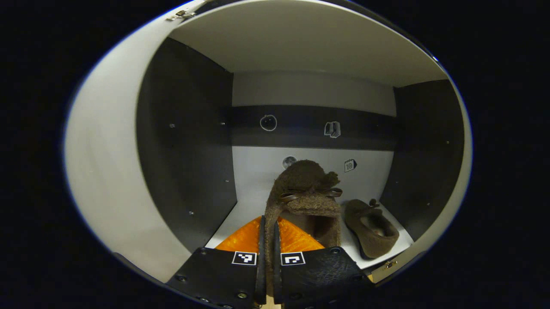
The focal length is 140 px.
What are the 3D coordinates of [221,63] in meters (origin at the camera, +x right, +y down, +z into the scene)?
(-0.104, -0.210, 0.200)

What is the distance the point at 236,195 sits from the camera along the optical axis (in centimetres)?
34.8

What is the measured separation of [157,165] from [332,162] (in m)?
0.34

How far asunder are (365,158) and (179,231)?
0.43 m

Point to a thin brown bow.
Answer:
(306, 193)

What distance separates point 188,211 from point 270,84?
324 millimetres

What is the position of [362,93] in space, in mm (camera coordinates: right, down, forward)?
(226, -181, 266)

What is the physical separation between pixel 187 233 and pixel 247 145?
0.24 meters

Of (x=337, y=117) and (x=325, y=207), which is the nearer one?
(x=325, y=207)

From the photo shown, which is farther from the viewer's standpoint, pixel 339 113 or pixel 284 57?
pixel 339 113

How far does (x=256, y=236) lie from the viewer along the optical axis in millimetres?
95

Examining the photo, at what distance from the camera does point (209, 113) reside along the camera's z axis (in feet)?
0.70

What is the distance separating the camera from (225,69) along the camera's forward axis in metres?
0.23

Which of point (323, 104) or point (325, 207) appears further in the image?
point (323, 104)

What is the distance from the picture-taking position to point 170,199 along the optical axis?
131mm

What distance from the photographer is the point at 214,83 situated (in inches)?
8.21

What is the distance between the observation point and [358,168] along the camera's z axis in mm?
315

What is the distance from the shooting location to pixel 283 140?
30.6 centimetres
